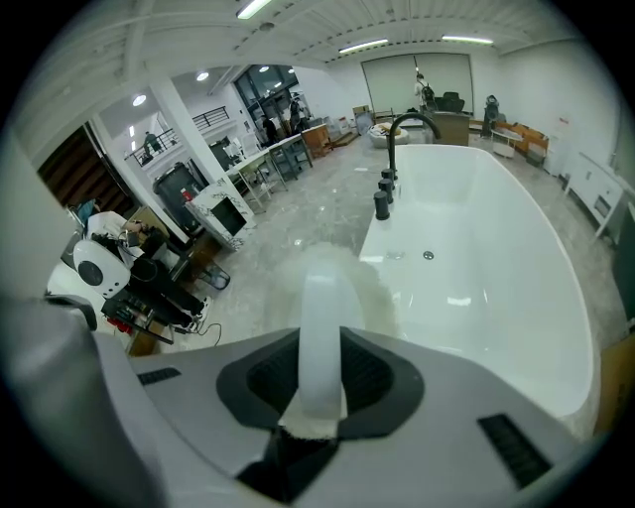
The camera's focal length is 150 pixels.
Query: Pick the farther one: the spot at (245, 188) or the black tap located at (392, 149).
Result: the spot at (245, 188)
Query: How far off is the spot at (254, 139) from whoever took this picture?
Result: approx. 2.29 m
Query: Camera distance of the spot at (190, 173)?
Result: approx. 1.67 m
Query: Are the camera and the spot at (264, 259) separated by more than 0.6 m? Reply YES or NO.
Result: YES
Query: So how far away from us is the spot at (419, 205) in this picture?
Result: approx. 1.05 m
Query: Please tell me the depth of the spot at (287, 216) as seen from the camera.
Result: approx. 1.87 m
Query: I want to know how far the black tap located at (392, 149) is from the spot at (264, 259).
Result: approx. 1.37 m
